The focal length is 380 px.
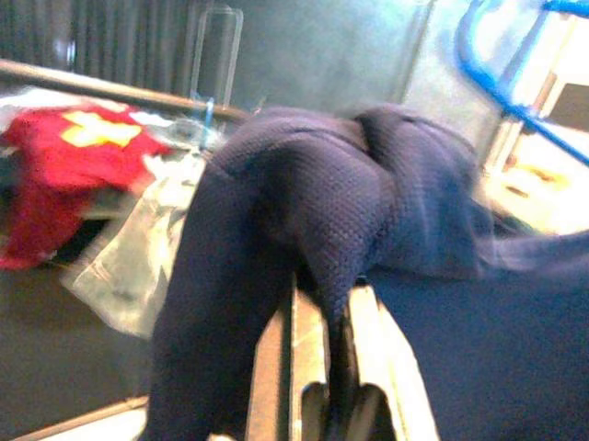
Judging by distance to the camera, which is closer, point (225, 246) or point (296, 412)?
point (296, 412)

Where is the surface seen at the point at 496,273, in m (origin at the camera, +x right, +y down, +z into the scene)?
(0.073, 0.020, 0.135)

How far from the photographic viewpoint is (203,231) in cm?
9.5

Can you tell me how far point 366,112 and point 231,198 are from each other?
1.76 inches

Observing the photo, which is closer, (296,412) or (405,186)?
(296,412)

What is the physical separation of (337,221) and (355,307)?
0.017m

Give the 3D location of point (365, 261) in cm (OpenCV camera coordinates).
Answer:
(1.5, 0.9, 8.2)

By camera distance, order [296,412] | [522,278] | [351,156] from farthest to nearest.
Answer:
[522,278]
[351,156]
[296,412]

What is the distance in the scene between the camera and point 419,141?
9.3 cm

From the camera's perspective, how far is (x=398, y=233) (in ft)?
0.283

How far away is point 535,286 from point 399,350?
9.3 centimetres

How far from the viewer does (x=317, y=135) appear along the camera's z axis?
8.4 centimetres

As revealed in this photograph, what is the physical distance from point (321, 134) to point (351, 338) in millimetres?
45

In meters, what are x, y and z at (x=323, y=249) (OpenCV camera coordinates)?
(0.005, 0.006, 0.071)

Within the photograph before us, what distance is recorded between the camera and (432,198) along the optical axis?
0.305 feet

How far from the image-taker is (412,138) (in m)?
0.093

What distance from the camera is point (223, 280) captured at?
0.315 ft

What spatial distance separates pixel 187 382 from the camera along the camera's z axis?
0.104m

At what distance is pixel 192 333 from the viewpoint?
0.101 metres

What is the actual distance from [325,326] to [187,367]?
55 mm

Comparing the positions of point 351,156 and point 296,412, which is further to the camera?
point 351,156

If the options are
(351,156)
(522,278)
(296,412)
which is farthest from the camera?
(522,278)

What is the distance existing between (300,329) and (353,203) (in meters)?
0.026
